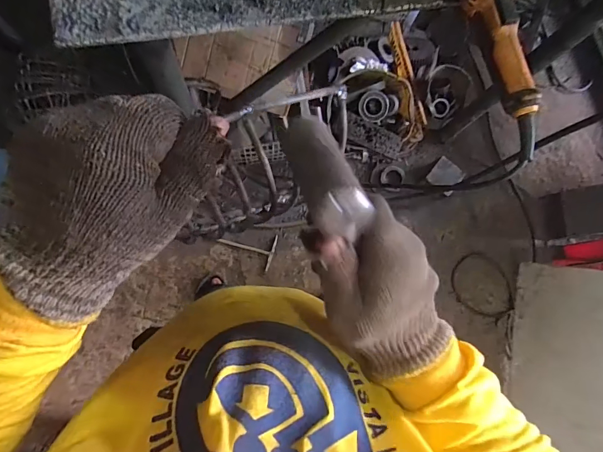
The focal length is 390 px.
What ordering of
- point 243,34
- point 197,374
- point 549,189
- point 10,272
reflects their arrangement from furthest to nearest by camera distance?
point 549,189, point 243,34, point 197,374, point 10,272

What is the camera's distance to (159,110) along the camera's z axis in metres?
0.208

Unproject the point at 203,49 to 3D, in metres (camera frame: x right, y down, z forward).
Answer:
(-0.258, -0.463, 1.041)

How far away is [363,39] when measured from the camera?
1.221 m

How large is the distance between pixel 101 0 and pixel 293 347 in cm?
41.0

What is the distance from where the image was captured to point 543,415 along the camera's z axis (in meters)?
1.144

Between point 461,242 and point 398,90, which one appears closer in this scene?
point 398,90

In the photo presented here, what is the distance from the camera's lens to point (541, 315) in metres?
1.187

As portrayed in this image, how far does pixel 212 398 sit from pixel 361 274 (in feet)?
0.392

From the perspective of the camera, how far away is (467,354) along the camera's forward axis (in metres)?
0.300

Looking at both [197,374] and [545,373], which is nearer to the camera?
[197,374]

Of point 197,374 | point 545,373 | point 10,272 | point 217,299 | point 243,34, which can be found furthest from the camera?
point 545,373

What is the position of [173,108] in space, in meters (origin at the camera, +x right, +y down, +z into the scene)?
(-0.070, -0.064, 0.215)

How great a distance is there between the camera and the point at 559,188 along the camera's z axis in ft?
4.431

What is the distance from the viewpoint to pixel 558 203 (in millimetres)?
1253

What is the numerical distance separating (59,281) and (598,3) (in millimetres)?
906

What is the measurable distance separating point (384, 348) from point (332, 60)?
1158 millimetres

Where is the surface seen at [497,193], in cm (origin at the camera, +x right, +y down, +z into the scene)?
(65.6, -10.8, 131.4)

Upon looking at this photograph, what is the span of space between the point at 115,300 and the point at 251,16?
41.62 inches

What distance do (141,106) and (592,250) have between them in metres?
1.437

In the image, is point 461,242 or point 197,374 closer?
point 197,374

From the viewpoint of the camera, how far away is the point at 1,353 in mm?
210

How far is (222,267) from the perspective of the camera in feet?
4.101
